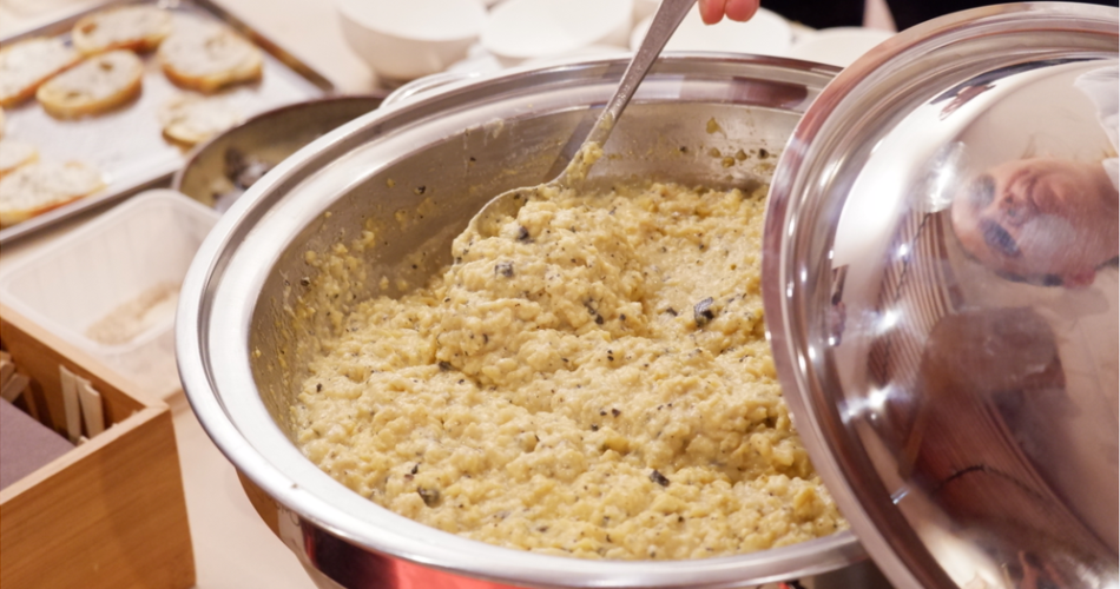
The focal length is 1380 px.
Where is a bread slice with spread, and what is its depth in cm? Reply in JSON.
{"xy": [93, 85], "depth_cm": 107.3}
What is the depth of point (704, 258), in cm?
75.6
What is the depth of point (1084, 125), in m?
0.594
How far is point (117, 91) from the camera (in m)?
1.067
